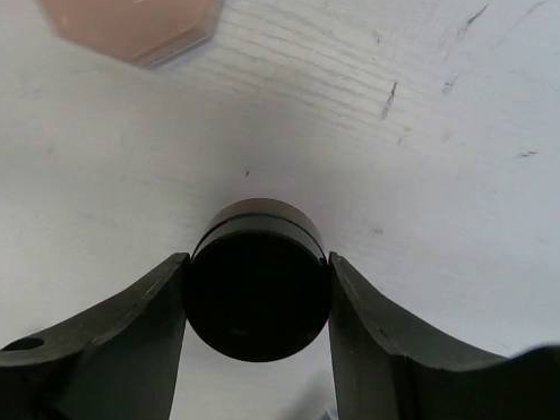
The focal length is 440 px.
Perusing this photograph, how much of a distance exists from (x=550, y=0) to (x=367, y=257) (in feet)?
0.408

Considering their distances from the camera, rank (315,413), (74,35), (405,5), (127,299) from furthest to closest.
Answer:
(315,413)
(405,5)
(74,35)
(127,299)

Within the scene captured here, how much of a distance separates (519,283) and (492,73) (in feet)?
0.308

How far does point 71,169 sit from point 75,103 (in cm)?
2.7

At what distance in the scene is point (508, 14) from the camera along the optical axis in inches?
6.80

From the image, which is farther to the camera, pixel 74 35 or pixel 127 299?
pixel 74 35

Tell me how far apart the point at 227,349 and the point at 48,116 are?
12.0 centimetres

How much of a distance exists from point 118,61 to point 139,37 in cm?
3.3

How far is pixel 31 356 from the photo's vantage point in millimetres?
65

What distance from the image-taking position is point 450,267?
0.197 m

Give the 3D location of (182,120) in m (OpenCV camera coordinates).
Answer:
(-0.040, -0.036, 0.181)

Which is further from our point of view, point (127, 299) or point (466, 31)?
point (466, 31)

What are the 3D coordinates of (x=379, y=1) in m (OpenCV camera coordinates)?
(0.038, -0.080, 0.171)

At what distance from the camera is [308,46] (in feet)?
0.573

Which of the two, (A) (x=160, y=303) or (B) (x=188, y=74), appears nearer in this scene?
(A) (x=160, y=303)

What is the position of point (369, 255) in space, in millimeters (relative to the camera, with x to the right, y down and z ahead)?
(39, 20, 195)

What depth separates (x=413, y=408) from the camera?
55 millimetres

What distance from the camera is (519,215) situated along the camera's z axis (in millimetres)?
192

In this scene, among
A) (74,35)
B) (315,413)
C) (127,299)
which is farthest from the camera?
(315,413)

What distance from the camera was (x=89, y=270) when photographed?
0.195m

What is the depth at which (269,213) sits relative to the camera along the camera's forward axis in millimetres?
150

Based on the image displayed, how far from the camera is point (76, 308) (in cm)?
20.0

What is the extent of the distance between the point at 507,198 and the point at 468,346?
13.5 centimetres
